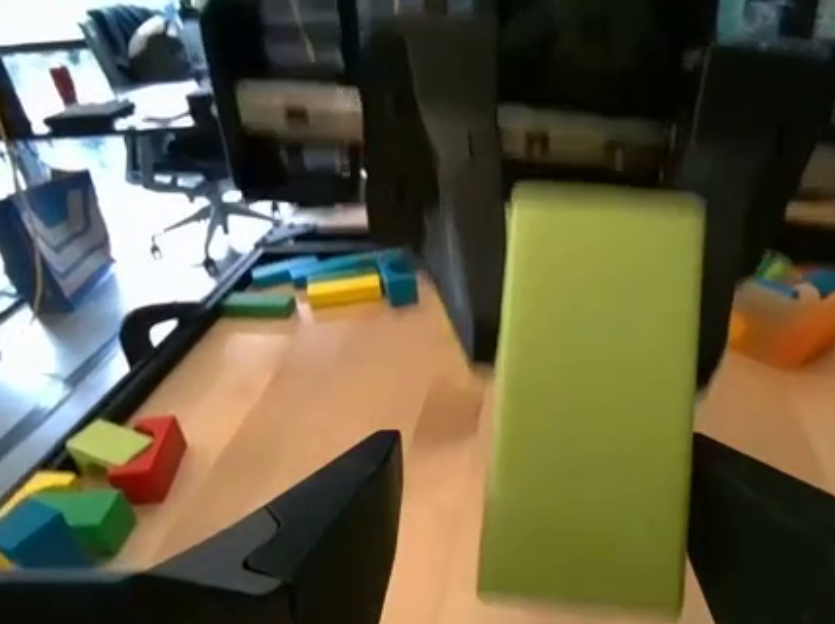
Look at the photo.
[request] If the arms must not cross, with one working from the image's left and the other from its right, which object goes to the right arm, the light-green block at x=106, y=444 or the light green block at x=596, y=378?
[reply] the light green block
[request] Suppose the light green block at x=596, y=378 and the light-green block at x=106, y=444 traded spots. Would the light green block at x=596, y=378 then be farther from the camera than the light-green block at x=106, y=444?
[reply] yes
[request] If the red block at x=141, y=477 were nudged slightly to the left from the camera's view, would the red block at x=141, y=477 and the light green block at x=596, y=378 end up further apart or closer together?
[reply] further apart
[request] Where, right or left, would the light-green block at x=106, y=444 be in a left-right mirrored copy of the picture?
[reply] right
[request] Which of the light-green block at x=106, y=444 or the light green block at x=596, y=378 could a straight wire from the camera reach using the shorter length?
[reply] the light green block
